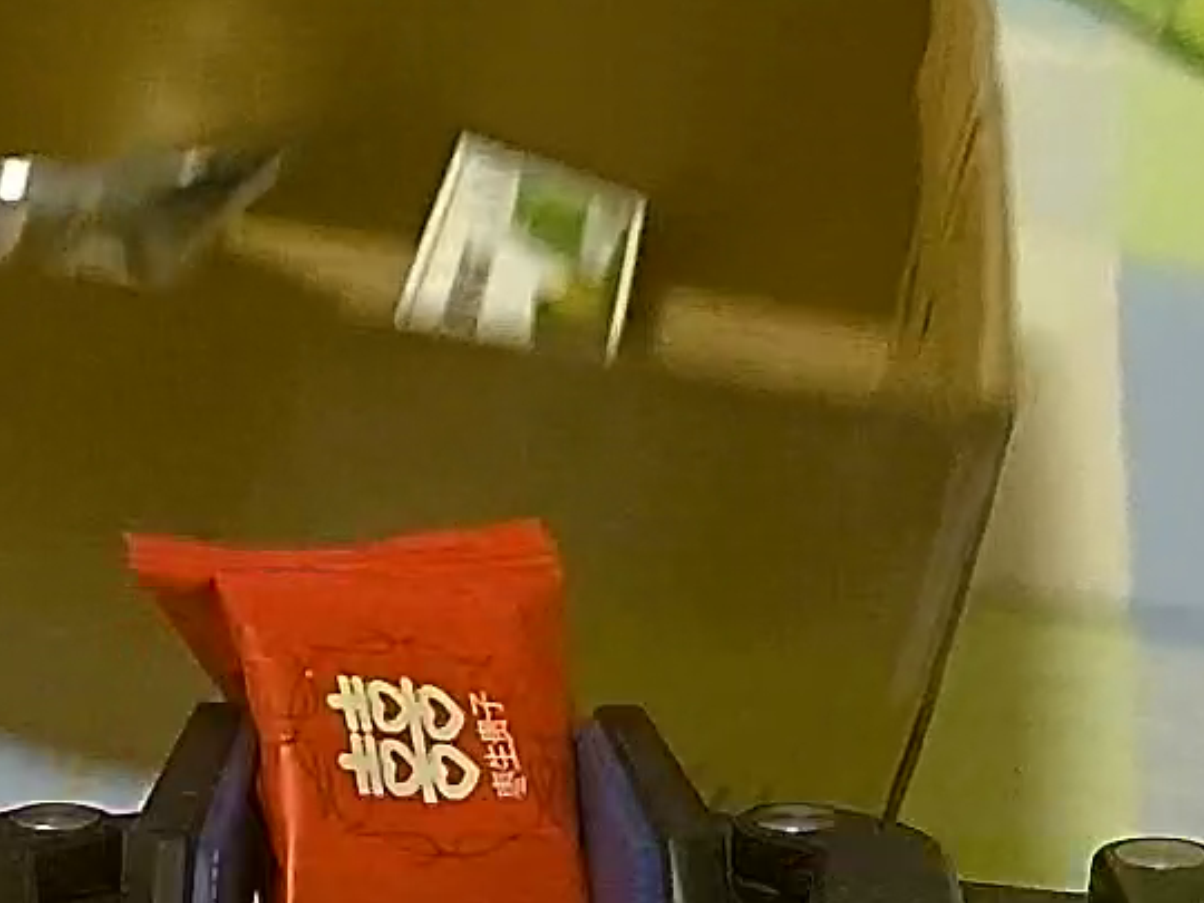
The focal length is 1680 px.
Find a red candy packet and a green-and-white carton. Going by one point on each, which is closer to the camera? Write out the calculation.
Red candy packet: at (411, 785), depth ≈ 12.8 cm
Green-and-white carton: at (527, 241), depth ≈ 43.1 cm
Depths: 12.8 < 43.1
Answer: red candy packet
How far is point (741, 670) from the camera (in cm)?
27.0
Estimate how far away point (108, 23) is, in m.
0.475
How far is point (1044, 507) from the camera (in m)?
0.408
